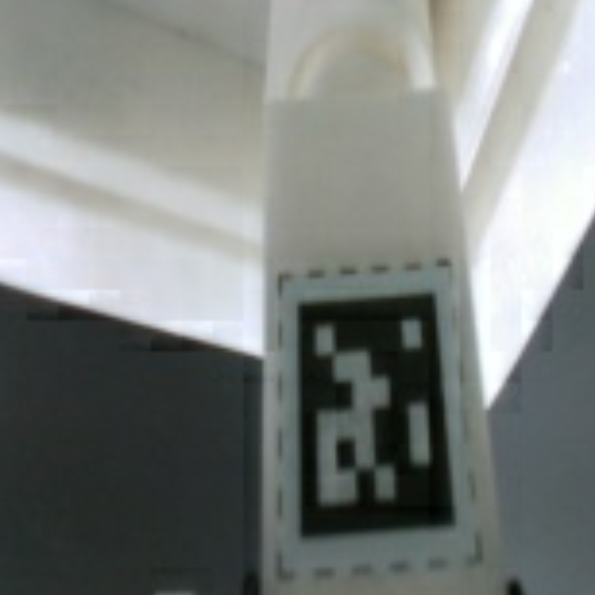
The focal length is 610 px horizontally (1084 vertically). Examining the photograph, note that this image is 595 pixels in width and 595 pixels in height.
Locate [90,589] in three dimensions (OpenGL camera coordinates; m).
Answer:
(-0.095, -0.076, -0.290)

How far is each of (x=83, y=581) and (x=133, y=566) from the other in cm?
2.8

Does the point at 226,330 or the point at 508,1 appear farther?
the point at 226,330

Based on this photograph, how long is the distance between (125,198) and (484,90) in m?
0.074

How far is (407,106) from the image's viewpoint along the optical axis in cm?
8.5

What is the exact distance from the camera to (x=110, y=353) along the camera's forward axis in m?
0.205

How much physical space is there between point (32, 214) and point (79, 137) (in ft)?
0.052

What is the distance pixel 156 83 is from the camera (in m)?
0.137

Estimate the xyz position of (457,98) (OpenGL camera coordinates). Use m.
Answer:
(0.031, 0.022, -0.116)

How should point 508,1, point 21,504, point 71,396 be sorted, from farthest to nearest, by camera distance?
1. point 21,504
2. point 71,396
3. point 508,1

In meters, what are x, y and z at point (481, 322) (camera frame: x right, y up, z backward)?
(0.044, -0.003, -0.142)

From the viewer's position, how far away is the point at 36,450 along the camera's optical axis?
235mm

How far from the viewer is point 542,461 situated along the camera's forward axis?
0.220 m

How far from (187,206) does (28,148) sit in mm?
32

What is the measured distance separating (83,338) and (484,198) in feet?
0.438

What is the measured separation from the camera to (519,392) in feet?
0.662

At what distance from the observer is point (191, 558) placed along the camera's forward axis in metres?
0.271

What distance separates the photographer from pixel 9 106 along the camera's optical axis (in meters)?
0.127

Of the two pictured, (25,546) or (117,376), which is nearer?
(117,376)

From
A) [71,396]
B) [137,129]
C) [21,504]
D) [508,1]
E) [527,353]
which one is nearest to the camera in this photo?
[508,1]

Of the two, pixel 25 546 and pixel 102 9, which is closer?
pixel 102 9

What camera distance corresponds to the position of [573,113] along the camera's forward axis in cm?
11.3
